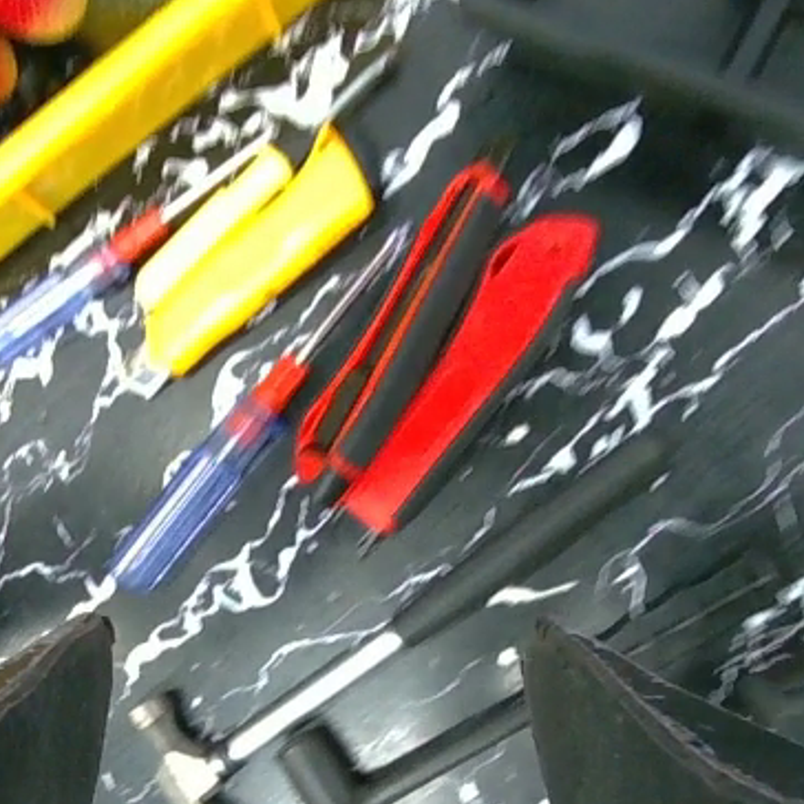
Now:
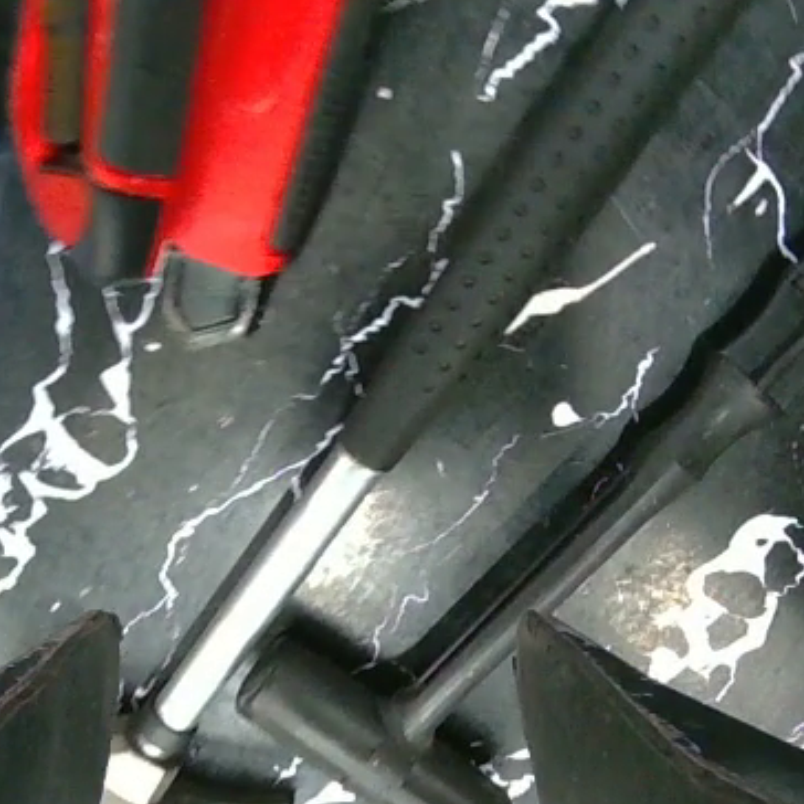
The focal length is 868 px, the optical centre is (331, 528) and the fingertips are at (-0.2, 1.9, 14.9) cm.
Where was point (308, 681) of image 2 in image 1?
[320, 752]
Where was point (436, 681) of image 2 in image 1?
[393, 779]
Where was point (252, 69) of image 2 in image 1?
[414, 441]
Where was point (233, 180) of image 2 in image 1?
[386, 483]
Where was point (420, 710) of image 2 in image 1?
[378, 795]
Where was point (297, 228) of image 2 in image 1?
[407, 516]
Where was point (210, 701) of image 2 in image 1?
[259, 749]
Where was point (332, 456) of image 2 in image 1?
[380, 633]
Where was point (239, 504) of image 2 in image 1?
[321, 644]
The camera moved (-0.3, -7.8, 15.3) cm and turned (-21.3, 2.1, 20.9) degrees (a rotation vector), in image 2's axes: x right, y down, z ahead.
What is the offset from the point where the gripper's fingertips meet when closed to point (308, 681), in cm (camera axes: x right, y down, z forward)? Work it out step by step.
In image 1: (320, 752)
Lens distortion: small
Corrected for the turn = (320, 752) rotated by (21.3, -2.1, -20.9) degrees = (310, 426)
Shift in y = 426 - 681 = -255 px
Pixels from centre = 426 - 528 = -102 px
Depth = (focal length * move down - pixels from centre * move ahead) / shift = (868 * (-7.8) - (-102) * 15.3) / (-255) = (-6770.4 - (-1560.6)) / (-255) = -5209.8 / (-255) = 20.4 cm
Right of the camera = (x - centre x) * depth / focal length = (308 - 331) * 20.4 / 868 = -0.5 cm
Down from the camera = (y - centre y) * depth / focal length = (681 - 528) * 20.4 / 868 = 3.6 cm
Offset = (right, down, depth) - fingertips = (-0.5, 3.6, 20.4) - (-0.2, 1.9, 14.9) = (-0.3, 1.7, 5.5) cm
Is that point where the fingertips would close? no
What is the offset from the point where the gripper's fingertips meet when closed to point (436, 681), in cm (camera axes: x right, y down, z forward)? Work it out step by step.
In image 1: (393, 779)
Lens distortion: small
Corrected for the turn = (393, 779) rotated by (21.3, -2.1, -20.9) degrees = (385, 425)
Shift in y = 425 - 681 = -256 px
Pixels from centre = 425 - 528 = -103 px
Depth = (focal length * move down - pixels from centre * move ahead) / shift = (868 * (-7.8) - (-103) * 15.3) / (-256) = (-6770.4 - (-1575.9)) / (-256) = -5194.5 / (-256) = 20.3 cm
Right of the camera = (x - centre x) * depth / focal length = (436 - 331) * 20.3 / 868 = 2.5 cm
Down from the camera = (y - centre y) * depth / focal length = (681 - 528) * 20.3 / 868 = 3.6 cm
Offset = (right, down, depth) - fingertips = (2.5, 3.6, 20.3) - (-0.2, 1.9, 14.9) = (2.7, 1.7, 5.4) cm
Is that point where the fingertips would close? no
